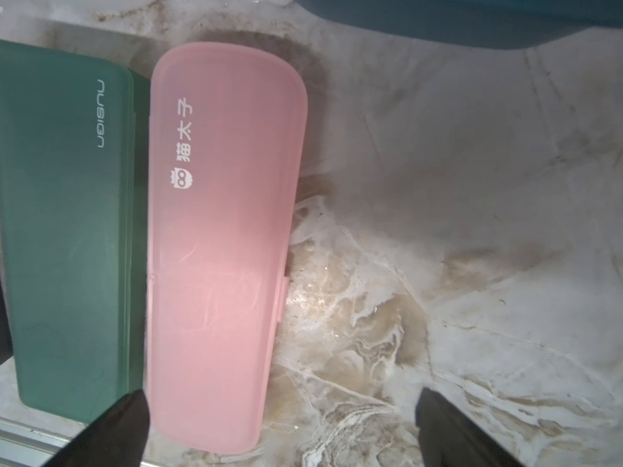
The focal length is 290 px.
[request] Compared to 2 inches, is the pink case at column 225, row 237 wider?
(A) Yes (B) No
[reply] A
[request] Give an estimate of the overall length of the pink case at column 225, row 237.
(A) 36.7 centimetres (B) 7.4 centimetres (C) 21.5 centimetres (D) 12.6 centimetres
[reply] C
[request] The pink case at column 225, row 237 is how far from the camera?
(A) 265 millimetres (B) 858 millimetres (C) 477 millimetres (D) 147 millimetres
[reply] D
